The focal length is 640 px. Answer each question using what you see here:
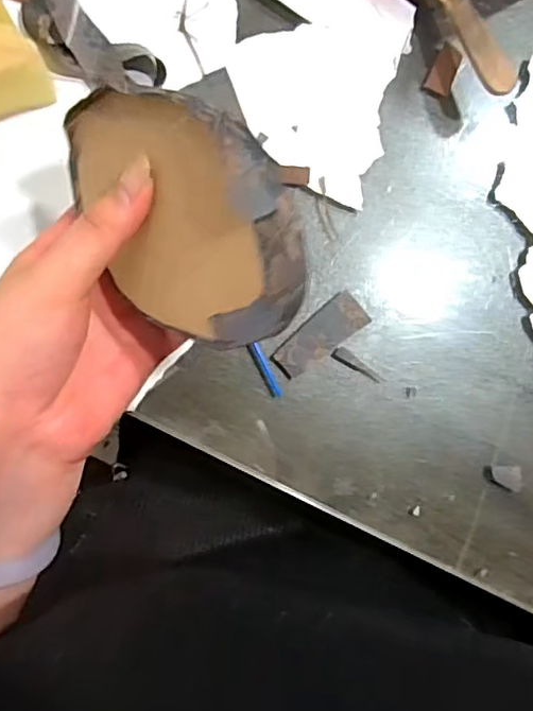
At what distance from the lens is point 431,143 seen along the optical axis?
0.388 metres

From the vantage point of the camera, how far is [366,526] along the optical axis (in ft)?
1.271

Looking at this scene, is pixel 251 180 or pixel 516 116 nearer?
pixel 251 180

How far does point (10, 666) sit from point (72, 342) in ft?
0.411

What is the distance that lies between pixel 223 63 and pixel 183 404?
0.197 meters

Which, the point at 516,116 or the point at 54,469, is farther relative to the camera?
the point at 516,116

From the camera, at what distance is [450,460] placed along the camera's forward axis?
38.9 centimetres

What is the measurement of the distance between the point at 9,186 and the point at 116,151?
4.38 inches

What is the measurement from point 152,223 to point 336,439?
0.581 ft

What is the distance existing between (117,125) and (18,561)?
0.643 ft

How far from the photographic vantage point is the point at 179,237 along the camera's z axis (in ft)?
0.872

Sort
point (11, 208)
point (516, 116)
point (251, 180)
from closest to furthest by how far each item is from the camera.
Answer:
point (251, 180) → point (11, 208) → point (516, 116)

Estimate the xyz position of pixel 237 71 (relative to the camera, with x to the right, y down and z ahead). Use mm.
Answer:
(-16, -162, 367)

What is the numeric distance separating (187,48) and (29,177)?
115 mm

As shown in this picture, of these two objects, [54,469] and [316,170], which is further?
[316,170]

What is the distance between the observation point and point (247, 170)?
0.236 m

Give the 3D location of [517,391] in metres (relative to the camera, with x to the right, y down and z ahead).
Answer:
(0.158, 0.022, 0.392)

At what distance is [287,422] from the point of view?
0.379 meters

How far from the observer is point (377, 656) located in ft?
0.837

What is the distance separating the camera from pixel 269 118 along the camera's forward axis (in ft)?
1.220

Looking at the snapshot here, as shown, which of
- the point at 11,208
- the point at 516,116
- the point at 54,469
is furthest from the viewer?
the point at 516,116

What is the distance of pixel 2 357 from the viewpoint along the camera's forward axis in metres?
0.264

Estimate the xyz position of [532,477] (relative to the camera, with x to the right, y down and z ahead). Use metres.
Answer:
(0.168, 0.077, 0.393)
